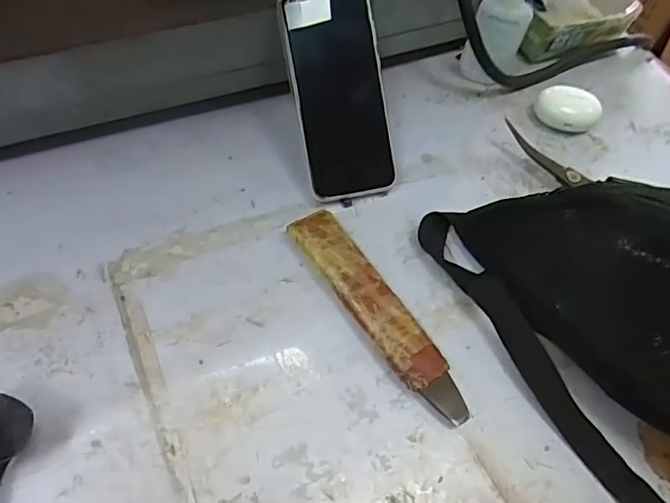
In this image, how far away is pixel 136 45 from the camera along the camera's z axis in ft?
1.31

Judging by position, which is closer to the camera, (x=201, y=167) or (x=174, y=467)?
(x=174, y=467)

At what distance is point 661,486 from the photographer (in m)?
0.33

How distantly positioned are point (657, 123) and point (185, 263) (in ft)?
1.56

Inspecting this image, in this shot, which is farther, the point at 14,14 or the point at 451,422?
the point at 14,14

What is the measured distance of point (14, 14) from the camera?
1.229 ft

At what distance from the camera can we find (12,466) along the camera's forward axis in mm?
290

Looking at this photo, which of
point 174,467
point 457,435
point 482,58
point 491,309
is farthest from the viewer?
point 482,58

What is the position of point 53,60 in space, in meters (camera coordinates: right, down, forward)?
(-0.207, -0.139, 0.372)

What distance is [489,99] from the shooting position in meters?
0.53

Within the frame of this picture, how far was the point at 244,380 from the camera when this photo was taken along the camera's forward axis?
0.34 metres

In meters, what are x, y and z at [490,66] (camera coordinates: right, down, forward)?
(0.143, -0.169, 0.498)

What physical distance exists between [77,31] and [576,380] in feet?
1.46

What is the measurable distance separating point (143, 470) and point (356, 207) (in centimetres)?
25.8

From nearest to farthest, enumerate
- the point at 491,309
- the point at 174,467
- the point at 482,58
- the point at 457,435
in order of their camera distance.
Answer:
the point at 174,467, the point at 457,435, the point at 491,309, the point at 482,58

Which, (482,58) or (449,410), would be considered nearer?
(449,410)

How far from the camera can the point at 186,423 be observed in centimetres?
32.0

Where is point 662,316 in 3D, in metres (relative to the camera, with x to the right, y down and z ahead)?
(0.211, 0.043, 0.342)

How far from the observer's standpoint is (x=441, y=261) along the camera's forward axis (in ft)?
1.32

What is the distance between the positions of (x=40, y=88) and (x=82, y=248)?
12.3cm

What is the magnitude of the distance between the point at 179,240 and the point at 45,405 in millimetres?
151

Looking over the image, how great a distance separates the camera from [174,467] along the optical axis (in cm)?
30.4

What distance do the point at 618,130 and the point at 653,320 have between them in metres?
0.25
